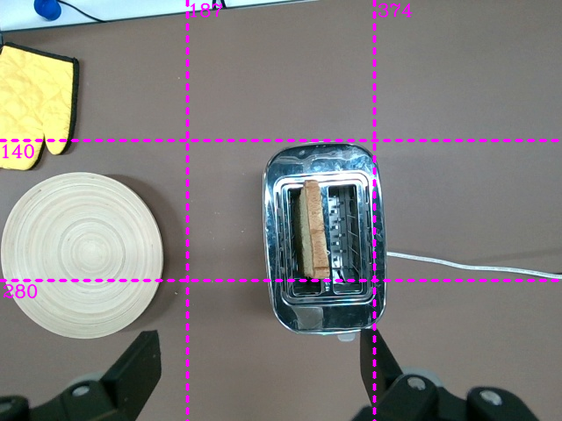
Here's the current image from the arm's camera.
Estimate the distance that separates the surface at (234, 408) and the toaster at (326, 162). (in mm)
Just about 497 mm.
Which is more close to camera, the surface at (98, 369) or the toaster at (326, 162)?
The toaster at (326, 162) is closer to the camera.
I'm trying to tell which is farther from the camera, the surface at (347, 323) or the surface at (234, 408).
The surface at (234, 408) is deeper.
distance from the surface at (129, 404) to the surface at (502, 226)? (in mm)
Around 644 mm.
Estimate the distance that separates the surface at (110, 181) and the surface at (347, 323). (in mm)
Just about 465 mm.
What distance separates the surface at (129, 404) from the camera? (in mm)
119 mm from the camera.
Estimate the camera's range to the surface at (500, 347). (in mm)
It's 594 mm away.
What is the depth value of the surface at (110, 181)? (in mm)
597 mm from the camera.
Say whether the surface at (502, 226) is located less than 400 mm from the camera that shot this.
No
